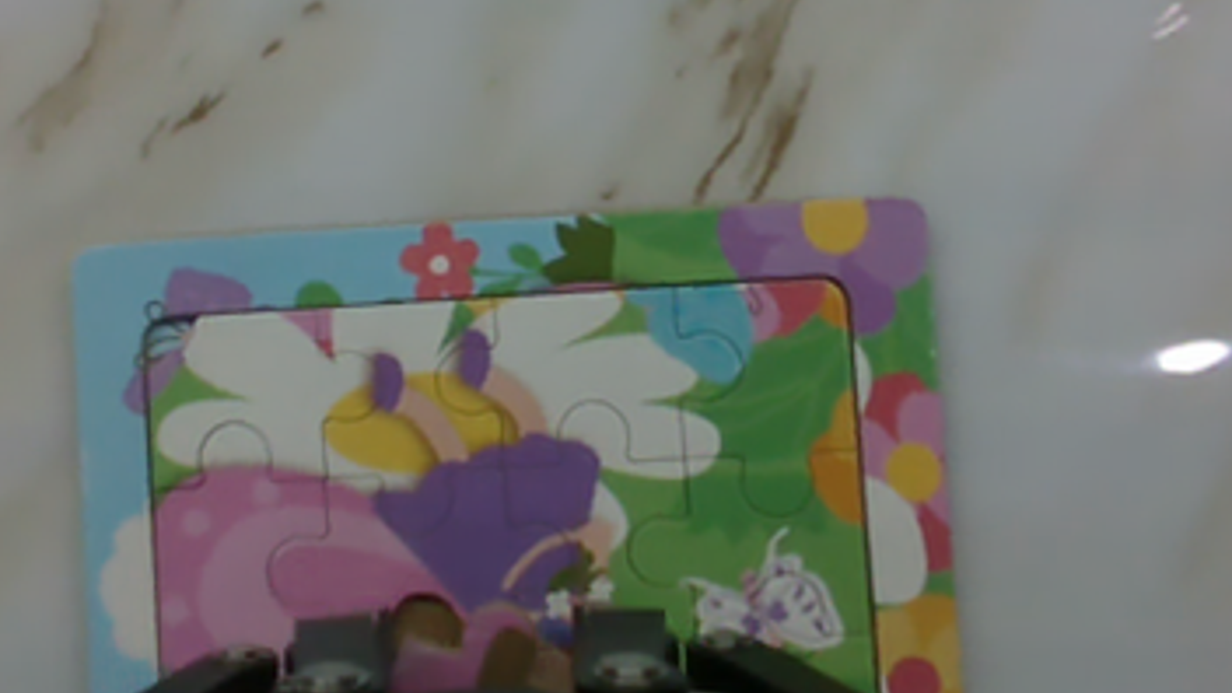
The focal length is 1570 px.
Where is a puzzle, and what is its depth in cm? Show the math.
Pixel: (610, 421)
Edges: (89, 503), (942, 461)
Span in pixels = √((942 - 89)² + (503 - 461)²) = 854 px
Physical span ≈ 14.7 cm
Depth = focal length × physical span / span in pixels = 1570 × 14.7 / 854 = 27.0 cm
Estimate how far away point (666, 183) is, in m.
0.28
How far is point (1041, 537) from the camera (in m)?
0.27
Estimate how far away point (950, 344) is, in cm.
27.4
